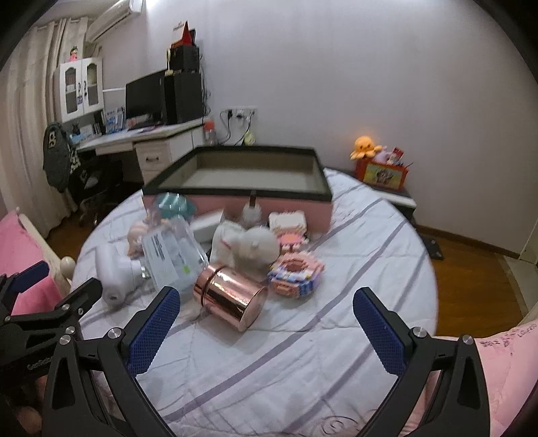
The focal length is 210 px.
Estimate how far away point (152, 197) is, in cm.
27.7
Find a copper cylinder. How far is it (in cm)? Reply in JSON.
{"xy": [234, 298], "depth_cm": 15.4}
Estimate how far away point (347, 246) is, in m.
0.255
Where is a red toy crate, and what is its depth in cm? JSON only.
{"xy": [372, 173], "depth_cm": 112.6}
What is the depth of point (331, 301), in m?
0.190
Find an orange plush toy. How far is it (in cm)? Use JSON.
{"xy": [365, 146], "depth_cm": 108.5}
